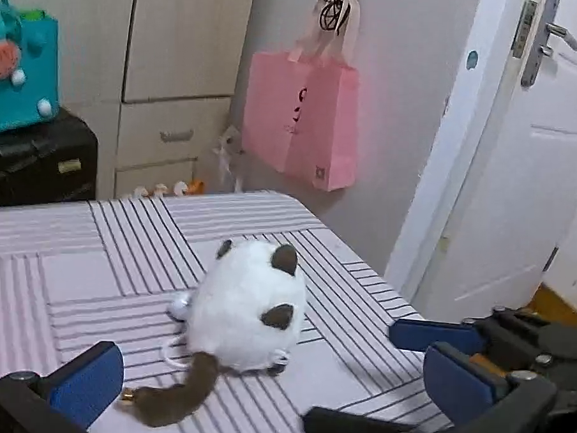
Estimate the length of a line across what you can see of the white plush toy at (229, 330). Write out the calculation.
True size ≈ 11.3 cm
Edge pixels: (184, 417), (276, 244)
Apparent size = sqrt((276 - 184)^2 + (417 - 244)^2) = 196 px
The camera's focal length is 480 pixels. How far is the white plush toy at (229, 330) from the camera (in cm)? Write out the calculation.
Depth = focal length * true size / apparent size = 480 * 11.3 / 196 = 27.7 cm
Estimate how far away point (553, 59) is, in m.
0.836
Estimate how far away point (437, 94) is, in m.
0.800
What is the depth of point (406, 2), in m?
0.813
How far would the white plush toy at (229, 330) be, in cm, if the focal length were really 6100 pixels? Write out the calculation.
Depth = focal length * true size / apparent size = 6100 * 11.3 / 196 = 351.7 cm
